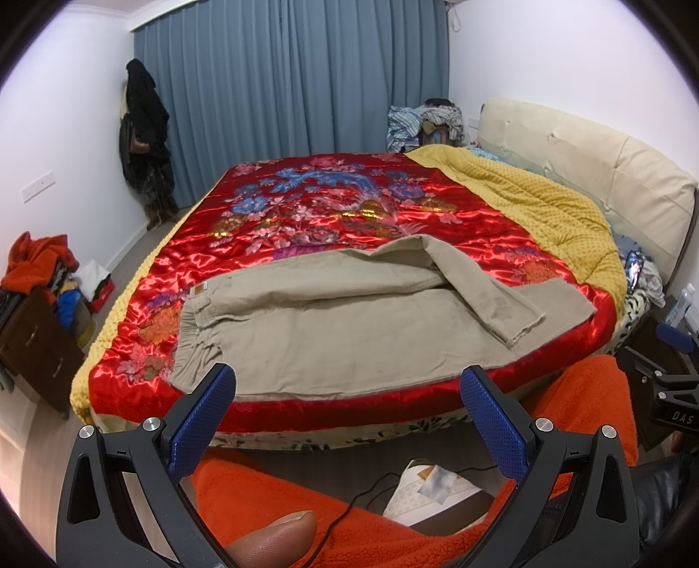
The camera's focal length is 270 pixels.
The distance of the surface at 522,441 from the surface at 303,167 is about 161.8 centimetres.
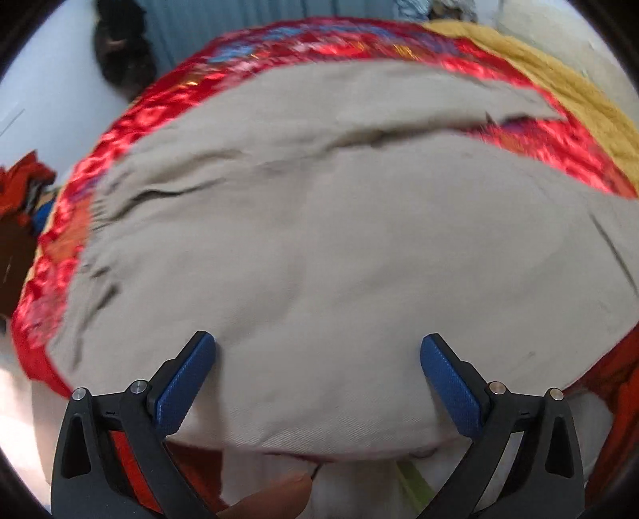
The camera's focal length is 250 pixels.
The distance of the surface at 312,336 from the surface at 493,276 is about 11.8 centimetres.
